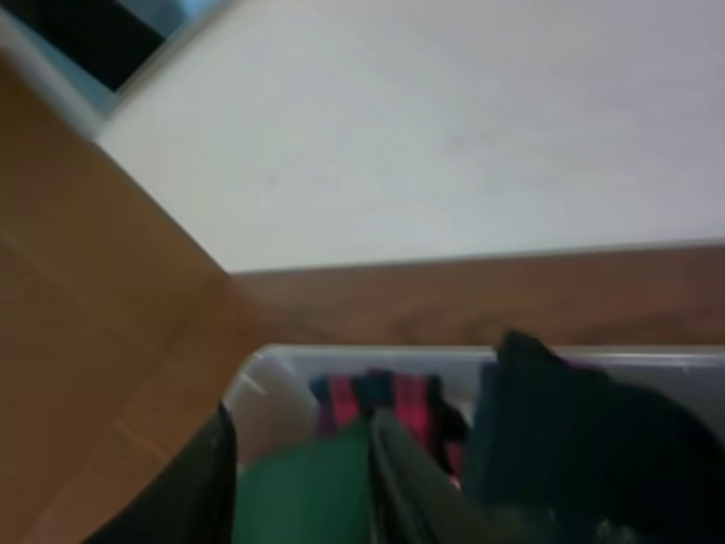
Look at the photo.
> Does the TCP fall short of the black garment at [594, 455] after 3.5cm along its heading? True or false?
true
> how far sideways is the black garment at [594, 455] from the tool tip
right by 4.3in
